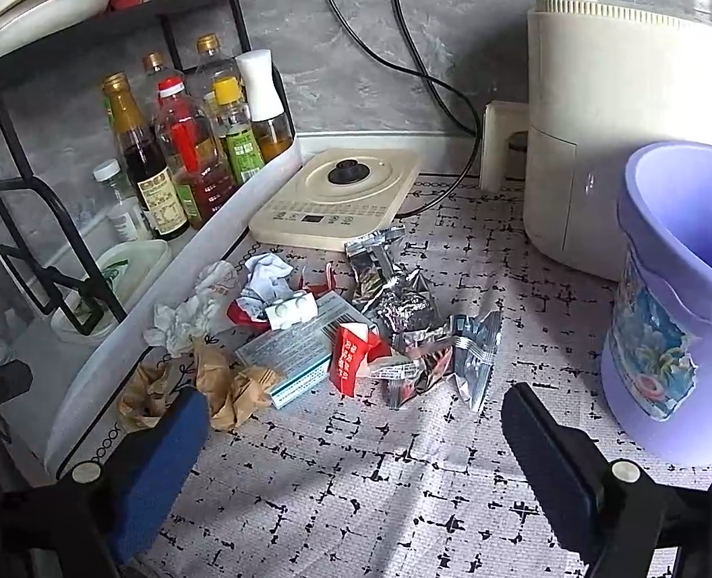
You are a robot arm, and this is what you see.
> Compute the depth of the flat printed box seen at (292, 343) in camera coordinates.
about 13 inches
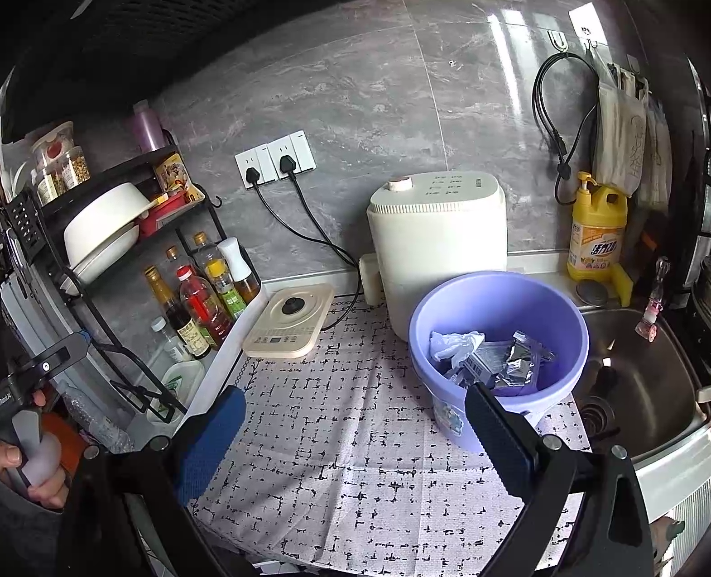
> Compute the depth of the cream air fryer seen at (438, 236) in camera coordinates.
about 13 inches
